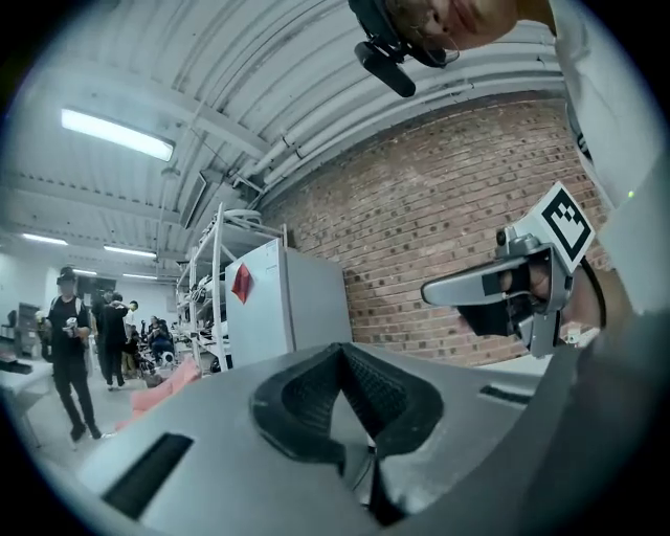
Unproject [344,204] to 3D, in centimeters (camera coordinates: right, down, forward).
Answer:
(7.8, -48.6, 119.2)

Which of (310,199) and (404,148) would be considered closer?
(404,148)

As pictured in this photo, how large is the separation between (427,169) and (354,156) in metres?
0.637

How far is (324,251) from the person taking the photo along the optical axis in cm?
124.9

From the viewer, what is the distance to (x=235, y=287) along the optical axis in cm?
68.0

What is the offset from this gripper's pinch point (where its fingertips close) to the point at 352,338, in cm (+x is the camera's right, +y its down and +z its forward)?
(11.0, 44.2, 90.8)

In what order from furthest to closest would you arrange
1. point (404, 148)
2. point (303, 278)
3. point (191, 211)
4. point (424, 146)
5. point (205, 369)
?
point (191, 211), point (205, 369), point (404, 148), point (424, 146), point (303, 278)

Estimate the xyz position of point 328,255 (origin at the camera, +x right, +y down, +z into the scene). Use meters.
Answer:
(-0.053, -0.080, 1.224)

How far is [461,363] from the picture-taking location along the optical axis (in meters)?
0.658

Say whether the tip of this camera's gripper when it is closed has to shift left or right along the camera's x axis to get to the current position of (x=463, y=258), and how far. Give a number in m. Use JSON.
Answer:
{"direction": "right", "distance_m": 0.699}

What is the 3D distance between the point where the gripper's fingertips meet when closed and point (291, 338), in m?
0.514

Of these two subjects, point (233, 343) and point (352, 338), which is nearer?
point (233, 343)

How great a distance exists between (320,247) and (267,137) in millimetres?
1337

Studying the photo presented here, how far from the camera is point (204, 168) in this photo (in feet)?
4.574

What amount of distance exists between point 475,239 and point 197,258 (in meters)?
2.324

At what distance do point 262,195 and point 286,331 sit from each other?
1649mm

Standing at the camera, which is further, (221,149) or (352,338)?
(221,149)

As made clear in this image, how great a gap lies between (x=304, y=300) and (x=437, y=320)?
0.731 m

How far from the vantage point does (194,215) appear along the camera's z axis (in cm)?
174.4

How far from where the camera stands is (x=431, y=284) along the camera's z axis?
145 mm

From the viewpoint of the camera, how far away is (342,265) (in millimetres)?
1138

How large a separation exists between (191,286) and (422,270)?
2002 millimetres

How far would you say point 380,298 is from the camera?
96.5 cm

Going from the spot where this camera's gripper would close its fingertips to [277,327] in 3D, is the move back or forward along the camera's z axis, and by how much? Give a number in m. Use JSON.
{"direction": "forward", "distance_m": 0.435}

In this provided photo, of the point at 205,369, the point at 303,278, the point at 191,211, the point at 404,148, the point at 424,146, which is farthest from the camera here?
the point at 191,211

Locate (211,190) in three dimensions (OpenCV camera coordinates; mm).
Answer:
(-1439, -894, 1467)

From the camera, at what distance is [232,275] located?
0.771 meters
